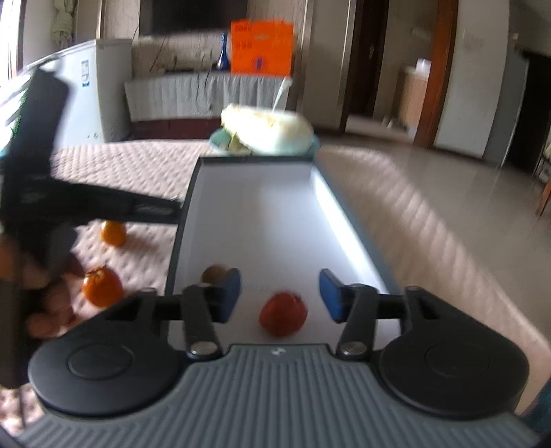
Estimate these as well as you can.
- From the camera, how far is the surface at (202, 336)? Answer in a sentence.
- The surface at (202, 336) appears at a camera distance of 6.0 centimeters.
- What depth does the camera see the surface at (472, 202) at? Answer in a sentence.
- Relative to the camera, the surface at (472, 202) sits at a depth of 151.6 centimeters.
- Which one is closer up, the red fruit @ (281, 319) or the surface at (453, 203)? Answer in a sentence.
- Comparing the red fruit @ (281, 319) with the surface at (453, 203), the nearer to the camera is the red fruit @ (281, 319).
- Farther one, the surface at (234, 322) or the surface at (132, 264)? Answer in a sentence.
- Between the surface at (234, 322) and the surface at (132, 264), the object deeper in the scene is the surface at (132, 264).
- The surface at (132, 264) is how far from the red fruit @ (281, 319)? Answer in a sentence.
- Going straight from the red fruit @ (281, 319) to the surface at (132, 264) covers 16.6 centimeters.
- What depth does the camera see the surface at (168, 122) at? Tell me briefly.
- The depth at the surface at (168, 122) is 169.0 centimeters.
